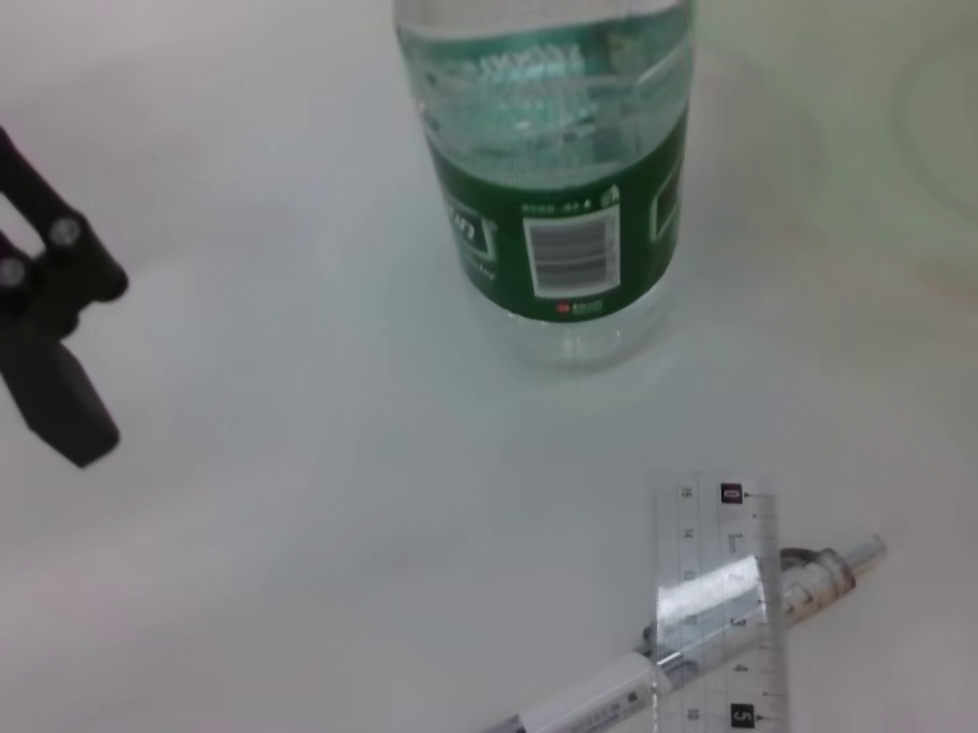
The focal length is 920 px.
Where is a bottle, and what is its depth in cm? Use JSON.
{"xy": [550, 168], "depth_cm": 18.7}
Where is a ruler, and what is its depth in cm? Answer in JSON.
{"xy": [718, 610], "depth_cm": 21.6}
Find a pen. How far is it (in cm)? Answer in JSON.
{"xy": [613, 694], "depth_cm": 20.8}
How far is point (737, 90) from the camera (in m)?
0.30
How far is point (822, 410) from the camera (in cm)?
24.5
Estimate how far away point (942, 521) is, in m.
0.23
